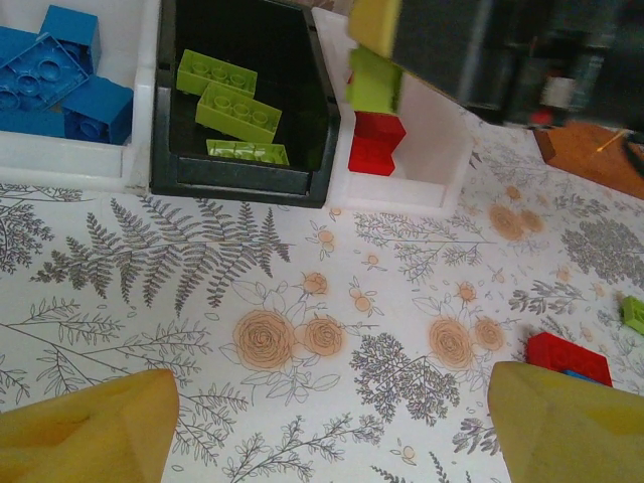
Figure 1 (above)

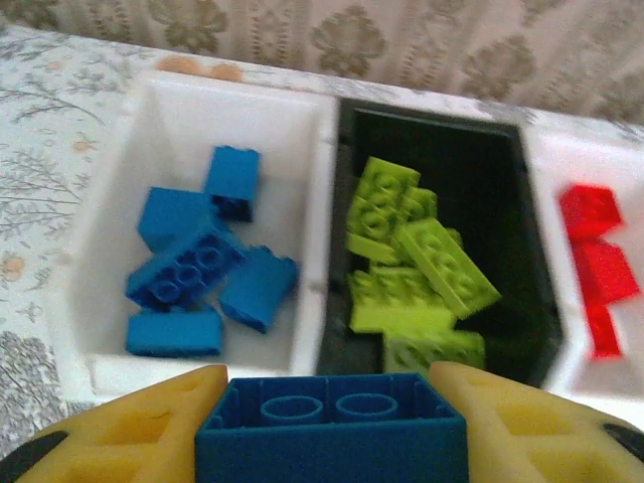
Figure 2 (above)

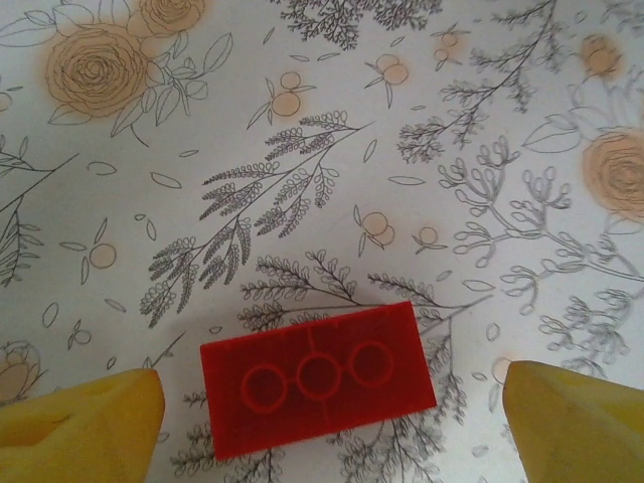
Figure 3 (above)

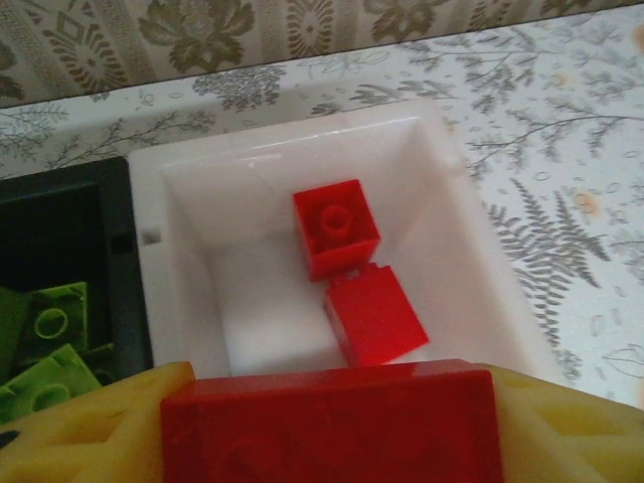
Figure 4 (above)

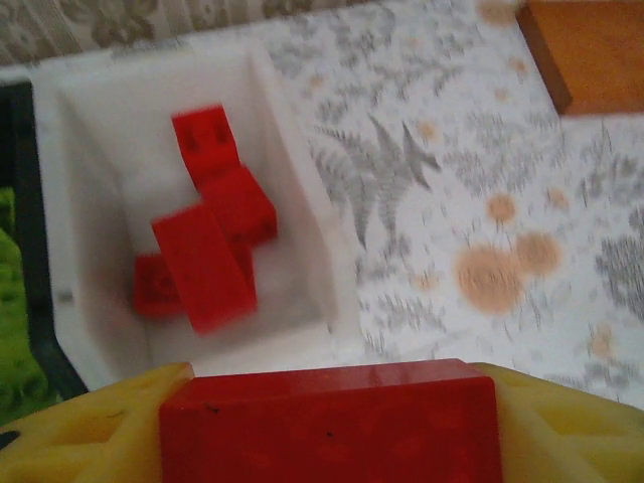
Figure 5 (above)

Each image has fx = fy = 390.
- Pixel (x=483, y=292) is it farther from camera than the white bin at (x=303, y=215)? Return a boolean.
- True
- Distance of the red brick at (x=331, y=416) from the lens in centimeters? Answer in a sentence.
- The red brick at (x=331, y=416) lies at roughly 6.8 cm from the camera.
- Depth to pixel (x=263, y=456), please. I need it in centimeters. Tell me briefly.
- Pixel (x=263, y=456) is at a depth of 6.7 cm.
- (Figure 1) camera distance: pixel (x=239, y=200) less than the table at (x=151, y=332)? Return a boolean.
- False
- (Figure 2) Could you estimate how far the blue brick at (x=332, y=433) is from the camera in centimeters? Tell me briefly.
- The depth of the blue brick at (x=332, y=433) is 6.4 cm.
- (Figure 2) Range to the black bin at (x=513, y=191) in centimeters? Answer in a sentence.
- Measured from the camera, the black bin at (x=513, y=191) is 23.4 cm away.
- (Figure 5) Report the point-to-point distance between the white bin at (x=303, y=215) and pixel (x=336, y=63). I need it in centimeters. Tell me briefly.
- Straight-line distance, the white bin at (x=303, y=215) to pixel (x=336, y=63): 18.6 cm.
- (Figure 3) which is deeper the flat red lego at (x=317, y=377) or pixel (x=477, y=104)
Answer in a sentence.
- Of the flat red lego at (x=317, y=377) and pixel (x=477, y=104), the camera is farther from pixel (x=477, y=104).
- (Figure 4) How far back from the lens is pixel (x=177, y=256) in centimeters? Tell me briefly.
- Along the camera's viewing axis, pixel (x=177, y=256) is 13.4 cm out.
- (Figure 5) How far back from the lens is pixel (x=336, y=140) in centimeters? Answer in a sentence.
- The distance between the camera and pixel (x=336, y=140) comes out to 29.1 cm.
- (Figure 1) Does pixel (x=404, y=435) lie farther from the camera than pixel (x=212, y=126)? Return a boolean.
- False
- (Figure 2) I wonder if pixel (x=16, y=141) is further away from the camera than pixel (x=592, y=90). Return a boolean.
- False
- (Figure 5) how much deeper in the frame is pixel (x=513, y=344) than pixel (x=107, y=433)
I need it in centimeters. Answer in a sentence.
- How much farther pixel (x=513, y=344) is than pixel (x=107, y=433) from the camera: 16.9 cm.
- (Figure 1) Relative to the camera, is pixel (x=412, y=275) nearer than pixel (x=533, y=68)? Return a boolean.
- False
